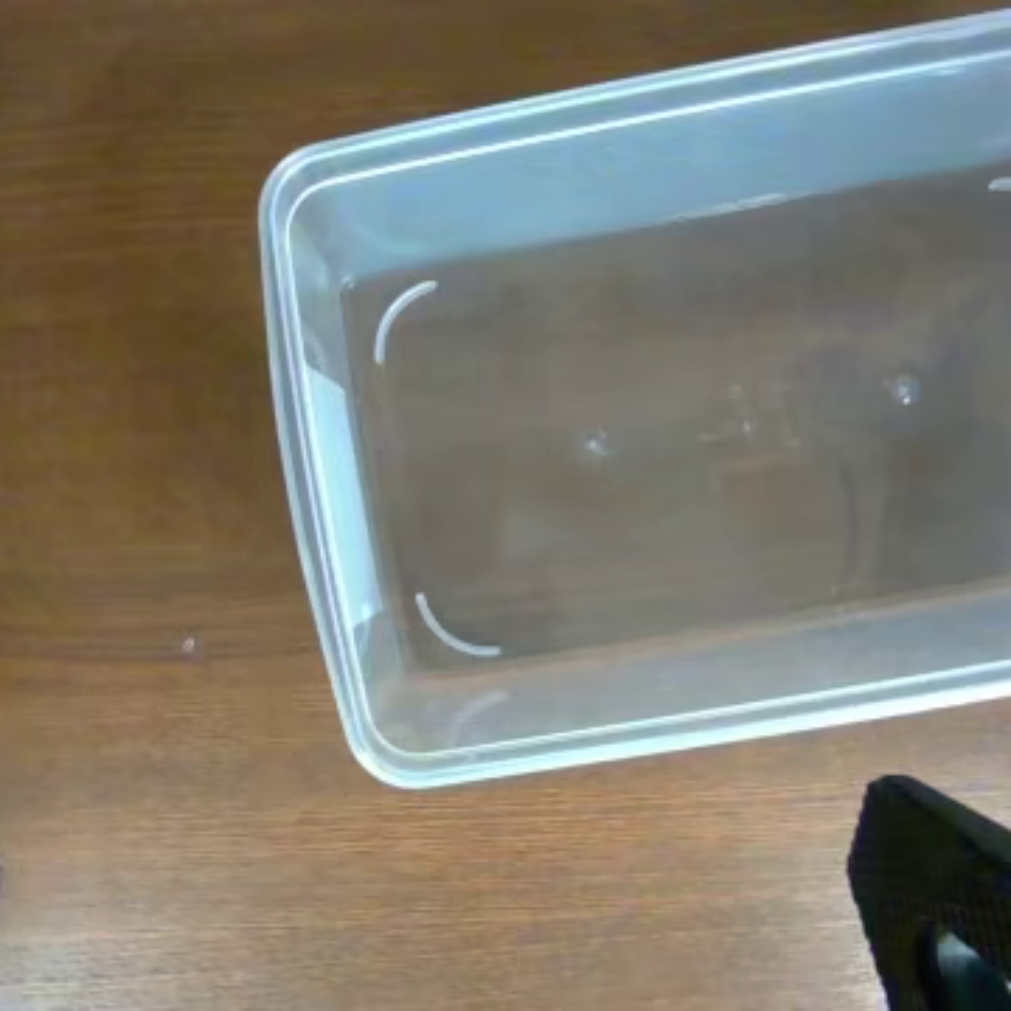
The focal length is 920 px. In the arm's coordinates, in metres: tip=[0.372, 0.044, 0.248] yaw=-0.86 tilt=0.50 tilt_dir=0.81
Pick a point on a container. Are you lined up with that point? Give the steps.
Container: at (798, 377)
Where the gripper would land: (463, 623)
Error right in the picture ≈ 0.130 m
Error up in the picture ≈ 0.097 m
Picture right, in the arm's axes = (cos(yaw), sin(yaw)) = (cos(-0.86), sin(-0.86)) = (0.652, -0.758)
Picture up, in the arm's axes = (-sin(yaw), cos(yaw)) = (0.758, 0.652)
Move = error right × picture right + error up × picture up = 0.130 × (0.652, -0.758) + 0.097 × (0.758, 0.652) = (0.158, -0.035) m
Target = tip + move = (0.372, 0.044) + (0.158, -0.035) = (0.530, 0.009) m
Distance to move = √(0.158² + (-0.035)²) = 0.162 m
Lined up (within 0.02 m)? 0.162 ≥ 0.02, so no
